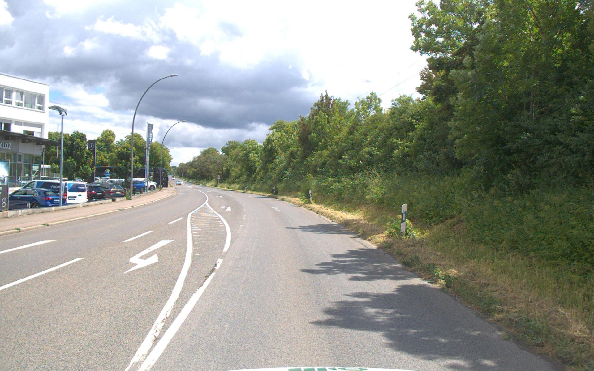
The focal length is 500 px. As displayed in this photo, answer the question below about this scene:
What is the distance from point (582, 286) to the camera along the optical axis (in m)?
6.56

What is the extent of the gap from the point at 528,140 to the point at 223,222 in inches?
471

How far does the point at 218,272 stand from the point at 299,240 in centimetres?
530

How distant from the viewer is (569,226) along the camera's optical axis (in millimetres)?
8011

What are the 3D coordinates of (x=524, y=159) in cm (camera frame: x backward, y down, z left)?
(-1094, -49, -487)

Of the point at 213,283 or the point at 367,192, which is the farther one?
the point at 367,192

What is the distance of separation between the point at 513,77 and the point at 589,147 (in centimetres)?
279

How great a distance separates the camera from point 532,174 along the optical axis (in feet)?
35.8

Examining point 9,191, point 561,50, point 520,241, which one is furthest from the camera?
point 9,191

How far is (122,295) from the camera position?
6763 millimetres

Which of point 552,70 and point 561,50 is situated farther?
point 561,50

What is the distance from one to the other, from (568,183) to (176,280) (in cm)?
749

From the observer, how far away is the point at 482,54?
11937mm

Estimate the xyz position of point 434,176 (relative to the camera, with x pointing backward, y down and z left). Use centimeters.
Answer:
(-1792, -20, -477)

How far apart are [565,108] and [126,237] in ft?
37.0

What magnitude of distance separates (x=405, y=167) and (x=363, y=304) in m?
16.3

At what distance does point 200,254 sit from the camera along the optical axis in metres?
10.6

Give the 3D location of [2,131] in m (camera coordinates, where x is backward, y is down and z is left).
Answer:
(-48.74, -4.76, 29.17)

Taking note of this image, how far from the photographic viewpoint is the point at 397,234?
43.8 feet

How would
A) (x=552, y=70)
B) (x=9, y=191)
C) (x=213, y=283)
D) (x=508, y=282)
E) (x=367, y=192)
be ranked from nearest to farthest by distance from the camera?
(x=508, y=282)
(x=213, y=283)
(x=552, y=70)
(x=9, y=191)
(x=367, y=192)

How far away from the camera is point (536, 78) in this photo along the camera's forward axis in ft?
35.8

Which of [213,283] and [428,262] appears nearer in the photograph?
[213,283]

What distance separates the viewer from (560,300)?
6352mm
